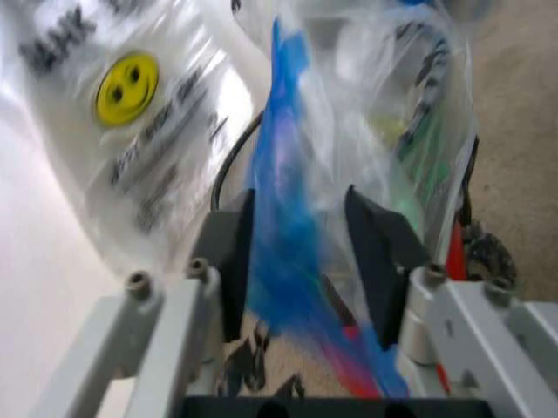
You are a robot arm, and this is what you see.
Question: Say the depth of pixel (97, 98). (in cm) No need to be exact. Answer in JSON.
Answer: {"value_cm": 40}

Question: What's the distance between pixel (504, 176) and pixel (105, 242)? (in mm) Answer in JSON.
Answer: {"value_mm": 604}

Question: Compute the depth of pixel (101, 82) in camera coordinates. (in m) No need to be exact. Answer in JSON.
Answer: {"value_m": 0.40}

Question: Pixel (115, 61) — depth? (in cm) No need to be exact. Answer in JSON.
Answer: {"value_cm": 41}

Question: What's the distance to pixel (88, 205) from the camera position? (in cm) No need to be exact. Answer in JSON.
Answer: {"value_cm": 37}

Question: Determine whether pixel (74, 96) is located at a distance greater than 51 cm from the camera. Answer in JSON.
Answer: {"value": false}

